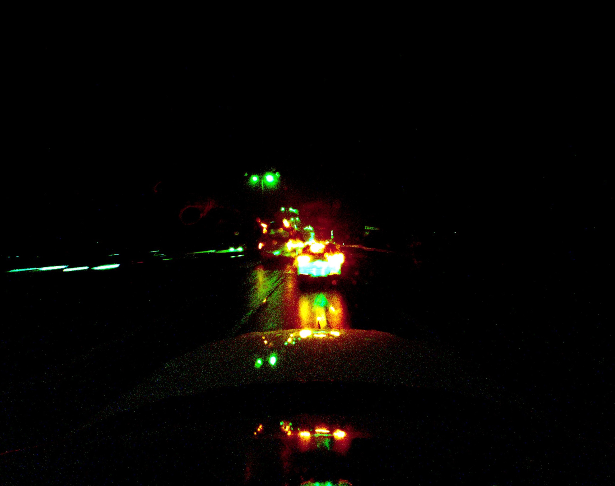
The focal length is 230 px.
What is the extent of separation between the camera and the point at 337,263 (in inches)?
332

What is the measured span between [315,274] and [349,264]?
25.3 feet

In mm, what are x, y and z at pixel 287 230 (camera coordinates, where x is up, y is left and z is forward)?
(879, 1952, 18187)

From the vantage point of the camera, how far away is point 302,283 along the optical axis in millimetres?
8376

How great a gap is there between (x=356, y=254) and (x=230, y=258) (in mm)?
15498

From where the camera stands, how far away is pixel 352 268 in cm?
1305

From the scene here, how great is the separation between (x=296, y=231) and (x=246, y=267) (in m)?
11.7

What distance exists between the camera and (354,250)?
3502 cm

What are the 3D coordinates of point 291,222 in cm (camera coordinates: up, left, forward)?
(152, 166, 1828)

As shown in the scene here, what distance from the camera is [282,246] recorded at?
713 inches

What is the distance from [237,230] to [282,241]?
213 ft

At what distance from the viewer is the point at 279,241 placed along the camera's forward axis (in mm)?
18093

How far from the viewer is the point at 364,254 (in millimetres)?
24829

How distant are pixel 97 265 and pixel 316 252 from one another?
1059 centimetres

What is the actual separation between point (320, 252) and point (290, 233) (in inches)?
390

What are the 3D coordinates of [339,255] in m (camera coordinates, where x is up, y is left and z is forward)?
(-0.54, -1.06, 8.90)

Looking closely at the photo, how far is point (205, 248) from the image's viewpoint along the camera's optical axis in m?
35.3

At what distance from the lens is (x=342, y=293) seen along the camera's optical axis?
685 centimetres
